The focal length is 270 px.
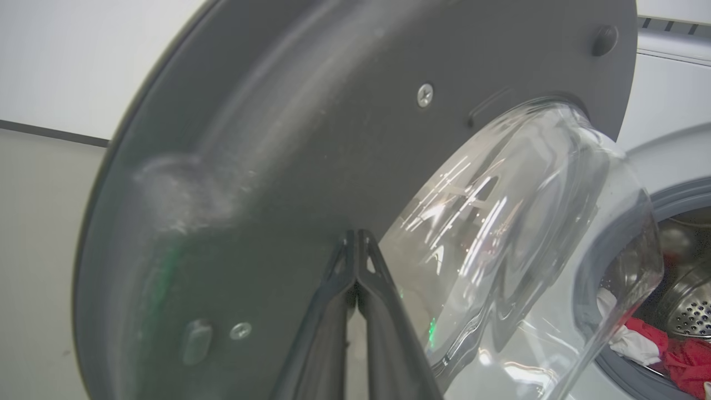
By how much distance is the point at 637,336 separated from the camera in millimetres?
402

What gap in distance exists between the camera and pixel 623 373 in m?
0.379

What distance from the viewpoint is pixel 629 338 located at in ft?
1.325

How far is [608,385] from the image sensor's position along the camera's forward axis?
38.7 cm
